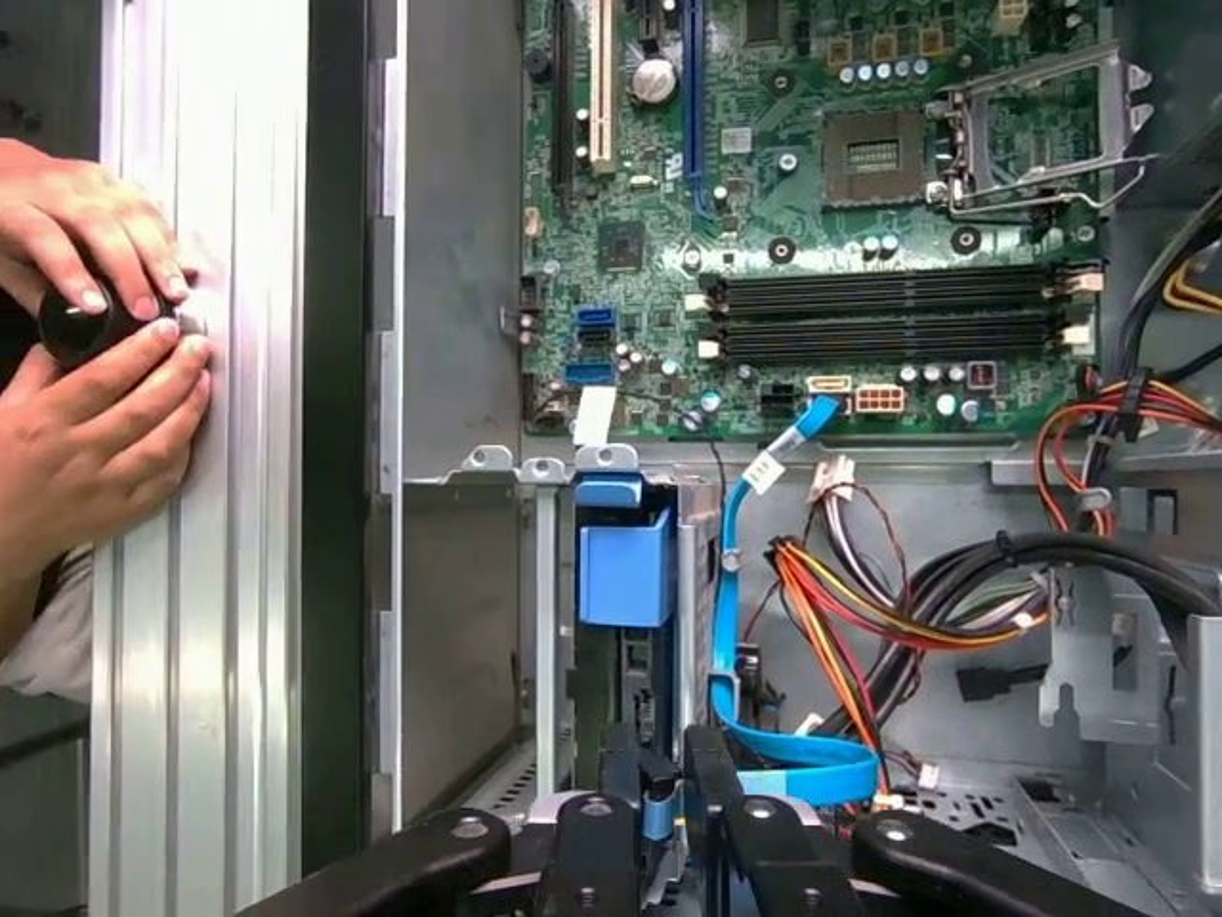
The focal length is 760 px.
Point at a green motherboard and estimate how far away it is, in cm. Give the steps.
Location: (749, 239)
Edges: (524, 219), (1096, 219)
Size in pixels = 1096 − 524 = 572 px
True size ≈ 24.5 cm
Depth = focal length × true size ÷ size in pixels = 760 × 24.5 ÷ 572 = 32.6 cm
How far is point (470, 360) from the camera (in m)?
0.32
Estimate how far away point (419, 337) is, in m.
0.28
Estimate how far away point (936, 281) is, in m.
0.31
